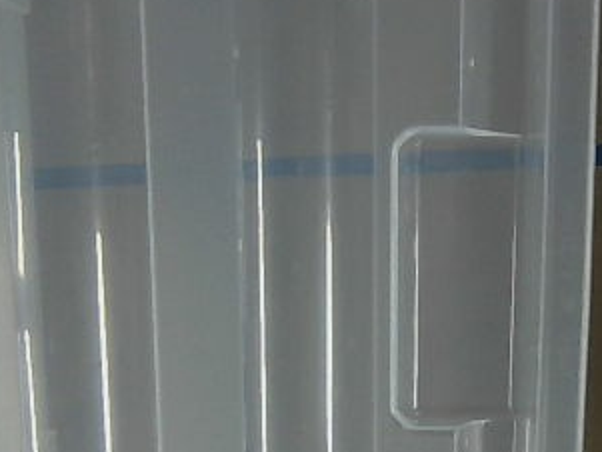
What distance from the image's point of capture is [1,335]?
1.488 ft

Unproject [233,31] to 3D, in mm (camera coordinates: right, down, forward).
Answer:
(-29, -87, 437)

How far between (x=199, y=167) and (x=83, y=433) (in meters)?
0.140

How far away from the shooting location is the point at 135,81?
442 millimetres

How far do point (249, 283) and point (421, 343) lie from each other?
8.7cm

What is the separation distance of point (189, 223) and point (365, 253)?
8.3 centimetres

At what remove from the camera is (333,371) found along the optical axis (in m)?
0.450

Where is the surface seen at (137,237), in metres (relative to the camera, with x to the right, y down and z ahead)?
(-0.075, 0.006, 0.449)

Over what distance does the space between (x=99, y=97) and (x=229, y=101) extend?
0.058m

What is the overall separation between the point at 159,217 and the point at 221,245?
3.1 cm

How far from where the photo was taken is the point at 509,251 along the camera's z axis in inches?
17.31

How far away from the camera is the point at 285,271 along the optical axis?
1.465ft

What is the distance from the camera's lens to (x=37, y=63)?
442 millimetres

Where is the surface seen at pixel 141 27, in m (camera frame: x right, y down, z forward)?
(-0.070, -0.088, 0.440)

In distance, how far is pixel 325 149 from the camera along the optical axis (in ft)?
1.444

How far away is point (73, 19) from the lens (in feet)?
1.444

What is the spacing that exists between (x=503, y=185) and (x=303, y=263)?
10.2 centimetres

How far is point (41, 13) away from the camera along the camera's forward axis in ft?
1.444
